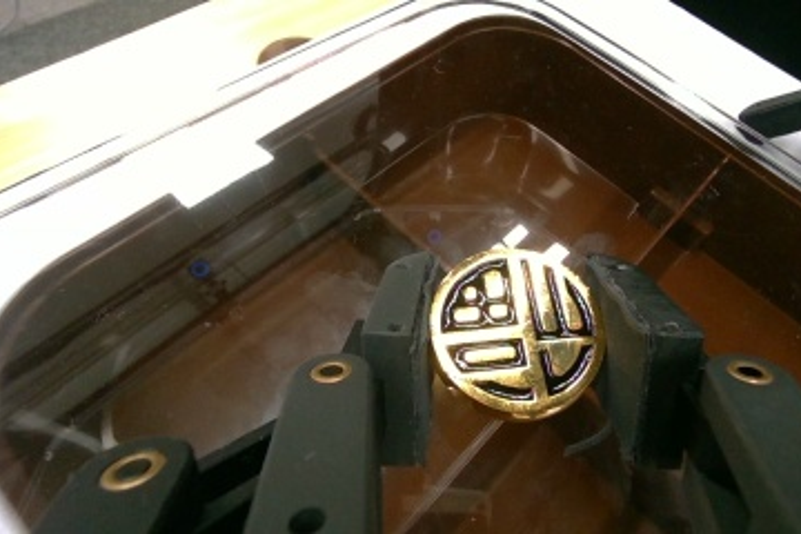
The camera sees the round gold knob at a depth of nine centimetres.
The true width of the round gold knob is three centimetres.
